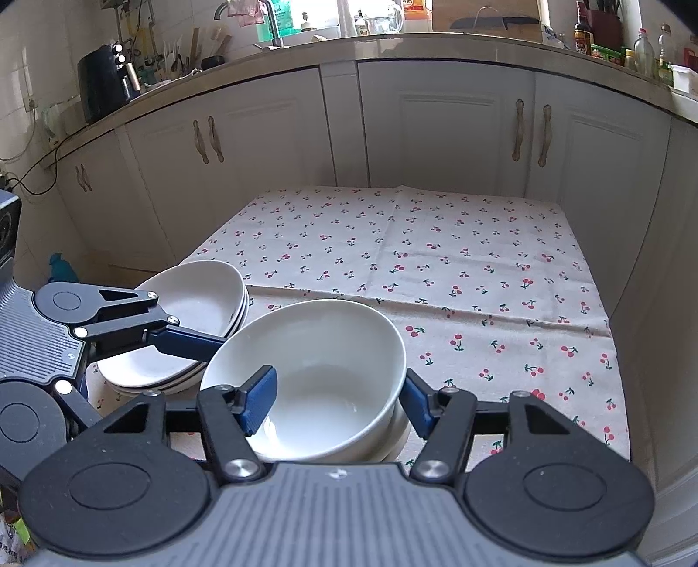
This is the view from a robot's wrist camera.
<question>In terms of distance from the camera, does the spot at pixel [183, 86] exceed the spot at pixel [120, 416]?</question>
<answer>yes</answer>
<question>Would the tablecloth @ [436, 261] be farther from the viewpoint than the top bowl @ [323, 362]?</question>
<answer>yes</answer>
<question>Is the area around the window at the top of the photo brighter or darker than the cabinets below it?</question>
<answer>Brighter</answer>
<question>I'd like the distance from the camera to the spot at pixel [193, 260]. Report lengths in cm.</question>
<answer>46</answer>
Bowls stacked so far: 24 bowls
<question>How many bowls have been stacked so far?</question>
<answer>24 bowls</answer>
<question>Compute the depth of the spot at pixel [119, 396] in camera coordinates. Report lengths in cm.</question>
<answer>27</answer>
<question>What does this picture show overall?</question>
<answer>A gripper is at a stack of white bowls on a table with a cherry-patterned cloth, with another white stack beside it and kitchen cabinets and a counter behind.</answer>
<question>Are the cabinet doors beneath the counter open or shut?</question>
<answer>Shut</answer>
